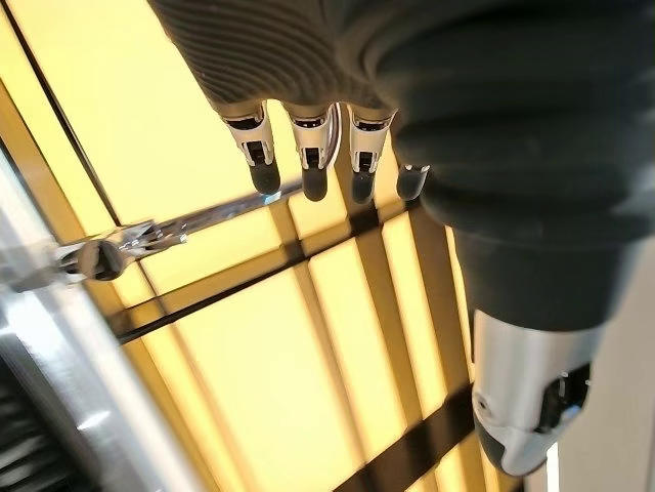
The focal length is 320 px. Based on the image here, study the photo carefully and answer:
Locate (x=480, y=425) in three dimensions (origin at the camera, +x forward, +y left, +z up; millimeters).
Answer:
(83, -38, -41)

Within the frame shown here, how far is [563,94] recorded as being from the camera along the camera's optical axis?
0.047 metres

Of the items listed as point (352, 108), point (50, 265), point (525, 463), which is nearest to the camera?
point (525, 463)

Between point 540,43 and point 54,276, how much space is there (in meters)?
0.462

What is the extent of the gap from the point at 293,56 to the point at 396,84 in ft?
0.097

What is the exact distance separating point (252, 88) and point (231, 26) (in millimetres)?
18

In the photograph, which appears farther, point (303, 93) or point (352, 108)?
point (352, 108)

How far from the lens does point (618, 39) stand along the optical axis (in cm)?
4.3

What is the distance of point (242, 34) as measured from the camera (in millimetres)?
71

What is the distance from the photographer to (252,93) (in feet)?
0.295

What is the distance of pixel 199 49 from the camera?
7.6 centimetres

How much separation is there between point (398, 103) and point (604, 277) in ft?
0.161

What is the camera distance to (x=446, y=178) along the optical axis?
64 millimetres

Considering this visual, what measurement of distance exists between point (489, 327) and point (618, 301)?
2.3 cm

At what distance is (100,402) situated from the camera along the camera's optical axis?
0.369 m

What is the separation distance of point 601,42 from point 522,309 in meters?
0.045

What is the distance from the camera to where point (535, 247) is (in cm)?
5.8

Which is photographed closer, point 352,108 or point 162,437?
point 352,108

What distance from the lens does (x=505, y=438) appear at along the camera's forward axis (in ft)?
0.255

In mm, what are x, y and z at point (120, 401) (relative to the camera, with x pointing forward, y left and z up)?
(398, 265, -168)

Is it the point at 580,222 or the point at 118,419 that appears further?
the point at 118,419

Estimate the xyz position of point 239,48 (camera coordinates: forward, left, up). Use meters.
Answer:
(0.074, 0.022, 0.050)

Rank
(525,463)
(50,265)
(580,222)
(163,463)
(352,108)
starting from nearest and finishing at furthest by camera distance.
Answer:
(580,222) < (525,463) < (352,108) < (50,265) < (163,463)
